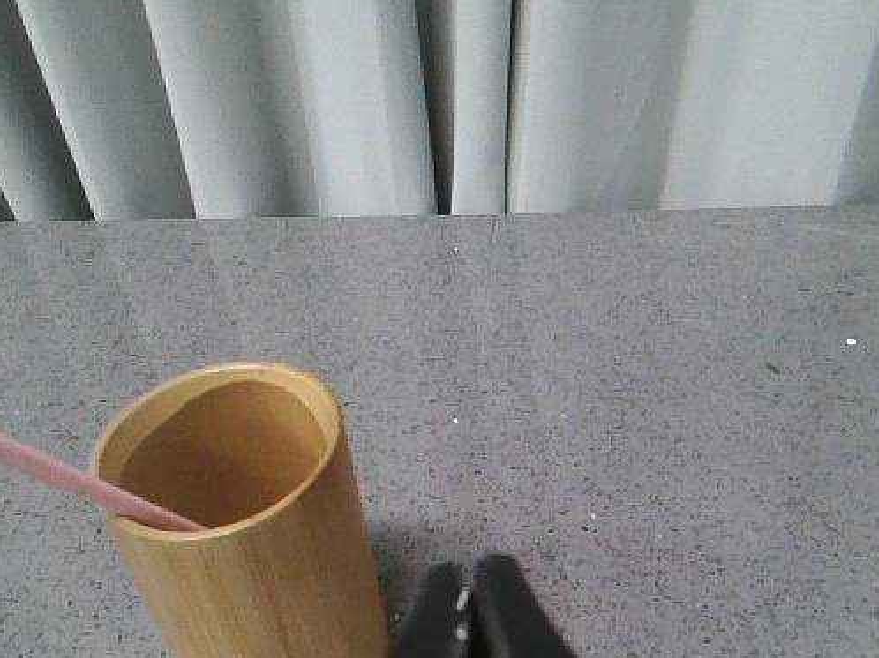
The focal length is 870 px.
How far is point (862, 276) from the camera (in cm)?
55.2
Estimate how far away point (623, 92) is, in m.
0.609
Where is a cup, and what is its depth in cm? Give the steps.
Position in the image: (263, 602)
Edge pixels: (141, 592), (365, 528)
Size in the image = sqrt((365 - 141)**2 + (592 - 528)**2) = 233 px
Physical size ~ 7.2 cm
Distance from the camera = focal length * physical size / size in the image = 870 * 7.2 / 233 = 26.9 cm
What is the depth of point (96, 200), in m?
0.682
